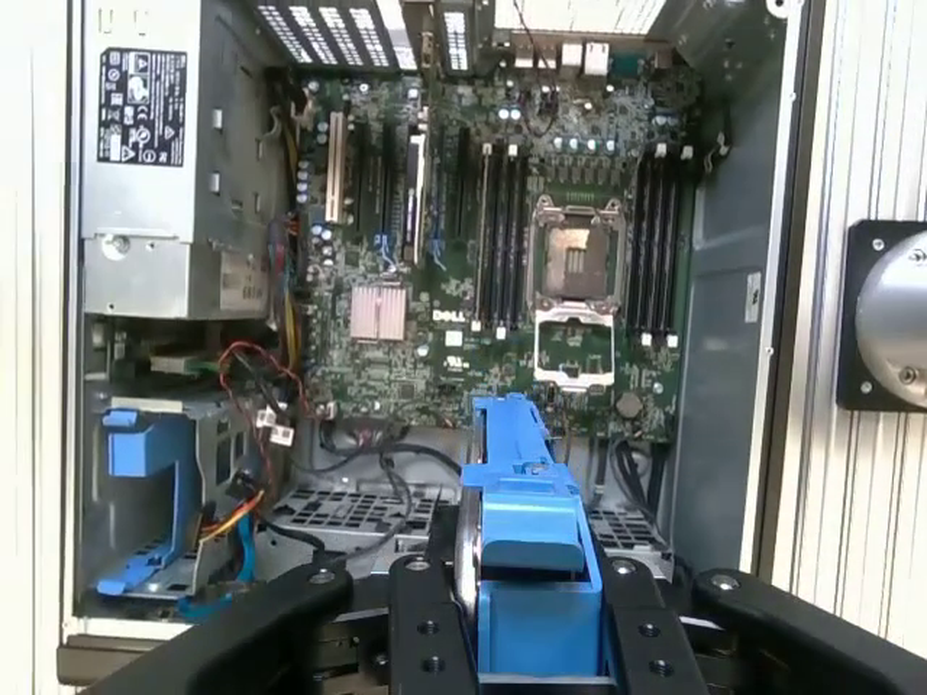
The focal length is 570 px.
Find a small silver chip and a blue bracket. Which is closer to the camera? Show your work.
Small silver chip: at (378, 304), depth ≈ 46.2 cm
Blue bracket: at (539, 611), depth ≈ 9.5 cm
Depths: 9.5 < 46.2
Closer: blue bracket
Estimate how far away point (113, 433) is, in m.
0.342
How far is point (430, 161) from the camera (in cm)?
39.8
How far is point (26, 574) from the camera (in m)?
0.516
